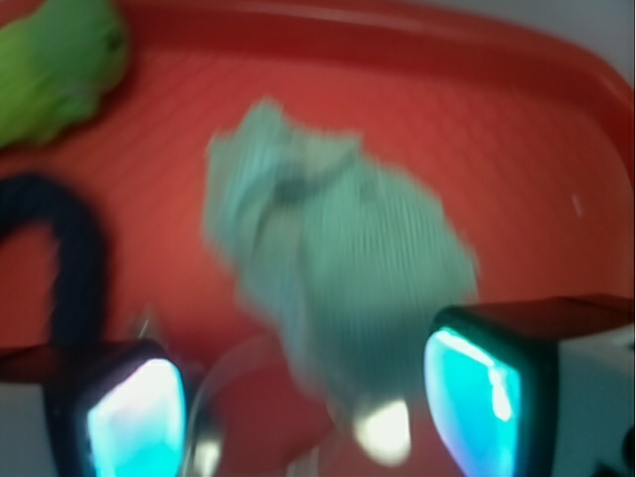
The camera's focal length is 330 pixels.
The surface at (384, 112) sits 13.5 cm from the camera.
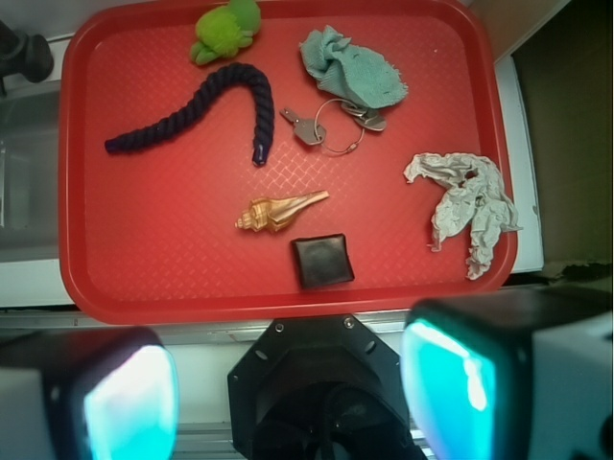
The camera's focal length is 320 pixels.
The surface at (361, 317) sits 30.3 cm from the camera.
